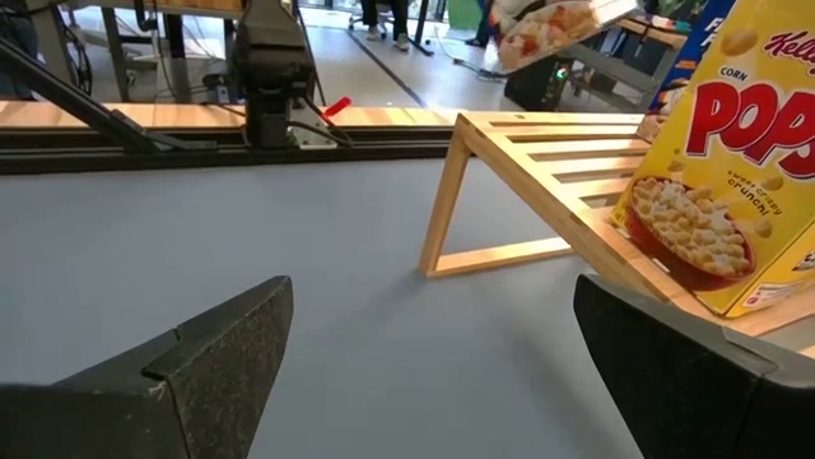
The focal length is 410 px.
Compared with the fingertips, the yellow box at (715,211) sits off to the side by 12.2 cm right.
Along the tool axis, the yellow box at (715,211) sits beyond the tool tip by 7.0 cm.
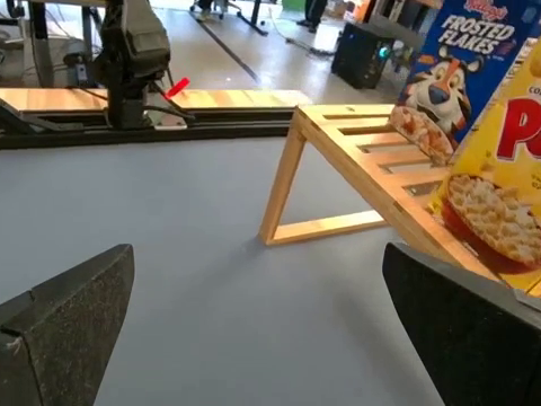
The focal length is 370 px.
Compared with the fingertips, the yellow box at (514,199) sits off to the side by 13.2 cm right.
Along the tool axis, the yellow box at (514,199) sits beyond the tool tip by 7.7 cm.
